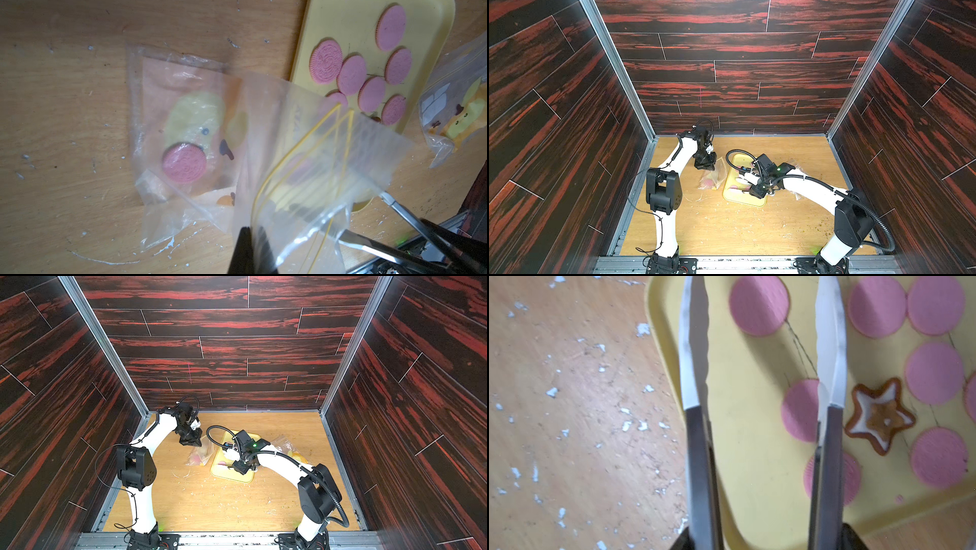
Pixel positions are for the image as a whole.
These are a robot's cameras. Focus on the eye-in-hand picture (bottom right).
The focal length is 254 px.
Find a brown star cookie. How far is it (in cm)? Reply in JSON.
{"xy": [881, 414], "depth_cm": 17.5}
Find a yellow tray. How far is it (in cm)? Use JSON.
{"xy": [747, 475], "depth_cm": 18.9}
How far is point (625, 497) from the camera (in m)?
0.188
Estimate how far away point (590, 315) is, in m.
0.183
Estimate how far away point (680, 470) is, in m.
0.189
